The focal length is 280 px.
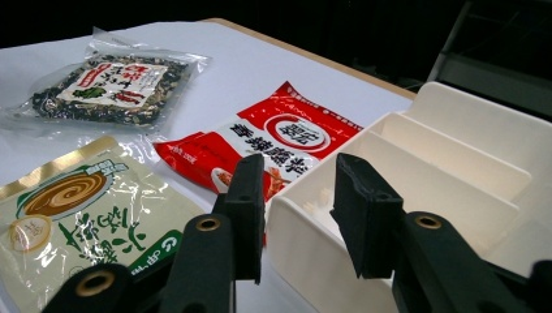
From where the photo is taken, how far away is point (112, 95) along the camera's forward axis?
1.155 feet

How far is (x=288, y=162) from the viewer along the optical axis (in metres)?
0.30

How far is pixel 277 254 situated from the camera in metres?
0.19

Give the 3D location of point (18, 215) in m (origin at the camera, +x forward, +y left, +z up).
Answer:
(0.212, 0.194, -0.045)

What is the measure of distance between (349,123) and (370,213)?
311mm

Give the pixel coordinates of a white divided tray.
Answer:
(456,170)

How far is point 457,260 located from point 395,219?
0.02 m

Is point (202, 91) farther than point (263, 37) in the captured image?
No

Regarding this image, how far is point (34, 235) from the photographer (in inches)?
8.02

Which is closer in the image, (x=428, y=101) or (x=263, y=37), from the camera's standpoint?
(x=428, y=101)

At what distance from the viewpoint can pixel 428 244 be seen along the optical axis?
0.199 ft

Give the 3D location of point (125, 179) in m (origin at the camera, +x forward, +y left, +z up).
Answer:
(0.262, 0.140, -0.021)

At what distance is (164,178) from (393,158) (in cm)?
21.5

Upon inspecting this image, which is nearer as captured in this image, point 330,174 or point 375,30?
point 330,174

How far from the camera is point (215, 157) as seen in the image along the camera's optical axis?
10.59 inches

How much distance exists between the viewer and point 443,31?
180.9 cm

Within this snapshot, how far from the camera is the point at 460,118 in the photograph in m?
0.27

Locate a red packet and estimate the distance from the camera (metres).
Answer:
(261,142), 0.319 metres

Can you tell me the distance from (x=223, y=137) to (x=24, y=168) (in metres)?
0.19
